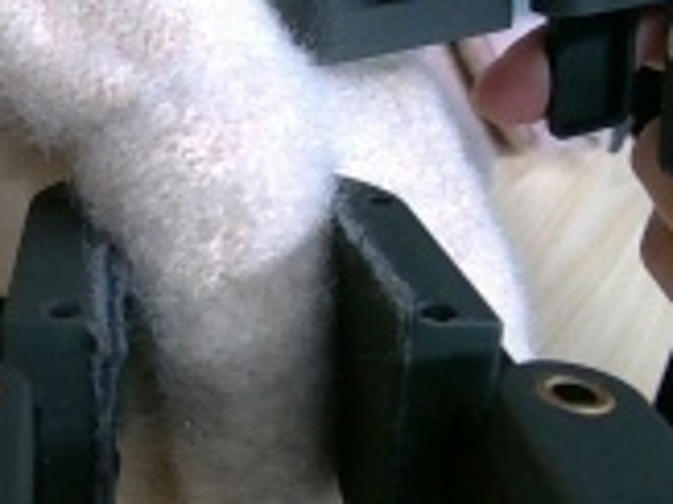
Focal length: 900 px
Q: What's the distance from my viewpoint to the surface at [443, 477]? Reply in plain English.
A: It's about 8.0 centimetres away.
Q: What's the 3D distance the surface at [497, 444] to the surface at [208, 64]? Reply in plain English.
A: roughly 4.3 centimetres
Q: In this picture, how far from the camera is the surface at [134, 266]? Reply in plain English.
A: Estimated at 8.5 centimetres.
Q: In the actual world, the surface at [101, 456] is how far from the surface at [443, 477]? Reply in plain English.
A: About 2.9 centimetres, straight-line.
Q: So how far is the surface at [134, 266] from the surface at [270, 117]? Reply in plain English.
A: That's roughly 2.0 centimetres.
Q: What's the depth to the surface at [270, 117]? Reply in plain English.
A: Roughly 9.0 centimetres.
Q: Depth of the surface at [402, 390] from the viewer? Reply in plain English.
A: The depth is 7.6 centimetres.
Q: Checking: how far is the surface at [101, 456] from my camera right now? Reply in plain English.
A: Close to 7.5 centimetres.
